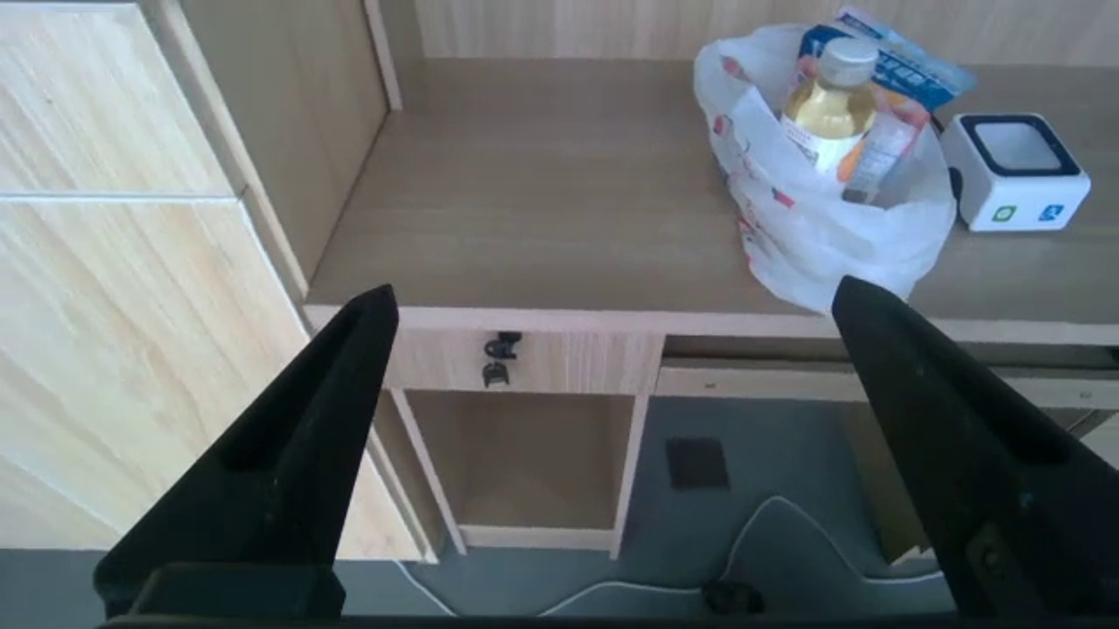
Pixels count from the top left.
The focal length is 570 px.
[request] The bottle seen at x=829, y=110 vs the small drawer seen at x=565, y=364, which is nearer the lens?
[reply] bottle
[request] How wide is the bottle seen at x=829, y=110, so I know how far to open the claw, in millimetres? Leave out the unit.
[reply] 63
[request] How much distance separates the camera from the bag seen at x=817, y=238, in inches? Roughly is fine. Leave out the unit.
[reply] 18
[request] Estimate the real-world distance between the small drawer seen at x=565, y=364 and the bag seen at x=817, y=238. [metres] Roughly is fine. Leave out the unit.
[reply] 0.25
